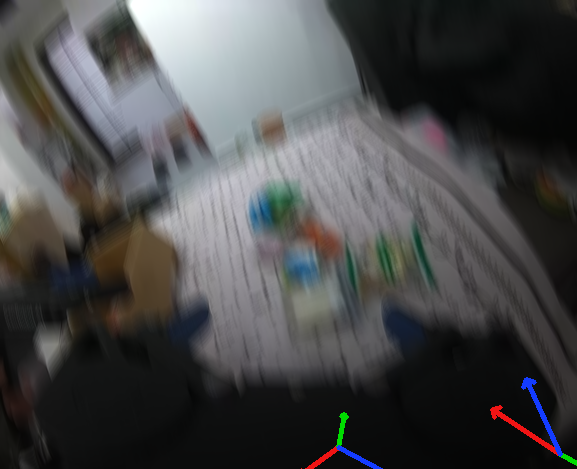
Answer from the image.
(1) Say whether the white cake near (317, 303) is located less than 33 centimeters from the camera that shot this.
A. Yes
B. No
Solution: A.
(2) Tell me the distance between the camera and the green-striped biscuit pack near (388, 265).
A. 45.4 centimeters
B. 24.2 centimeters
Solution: B.
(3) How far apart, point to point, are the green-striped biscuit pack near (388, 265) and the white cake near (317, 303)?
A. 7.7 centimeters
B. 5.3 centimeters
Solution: A.
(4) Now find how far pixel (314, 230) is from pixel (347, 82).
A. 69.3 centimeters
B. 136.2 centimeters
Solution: B.
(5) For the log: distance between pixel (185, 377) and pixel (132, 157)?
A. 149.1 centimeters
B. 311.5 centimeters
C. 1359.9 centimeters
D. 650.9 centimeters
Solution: B.
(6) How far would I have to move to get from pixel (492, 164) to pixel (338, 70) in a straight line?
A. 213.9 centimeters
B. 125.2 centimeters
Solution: B.
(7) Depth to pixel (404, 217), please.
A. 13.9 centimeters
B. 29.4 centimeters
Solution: B.
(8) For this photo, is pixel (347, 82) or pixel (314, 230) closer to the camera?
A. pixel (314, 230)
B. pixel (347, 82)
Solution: A.
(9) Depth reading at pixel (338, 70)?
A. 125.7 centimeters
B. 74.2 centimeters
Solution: A.
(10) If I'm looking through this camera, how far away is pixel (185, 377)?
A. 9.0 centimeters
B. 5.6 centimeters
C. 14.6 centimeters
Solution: B.
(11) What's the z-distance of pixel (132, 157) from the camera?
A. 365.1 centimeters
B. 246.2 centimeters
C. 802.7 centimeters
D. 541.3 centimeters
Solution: B.
